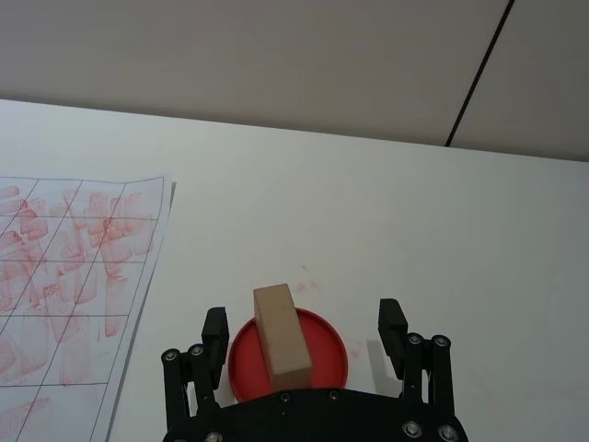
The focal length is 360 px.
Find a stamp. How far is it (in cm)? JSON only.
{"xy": [279, 336], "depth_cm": 16.7}
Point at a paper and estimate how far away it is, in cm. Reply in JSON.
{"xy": [64, 267], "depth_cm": 23.2}
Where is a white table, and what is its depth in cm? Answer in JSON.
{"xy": [414, 230], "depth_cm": 29.2}
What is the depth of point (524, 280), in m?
0.27
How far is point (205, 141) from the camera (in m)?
0.34
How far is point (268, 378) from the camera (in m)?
0.19
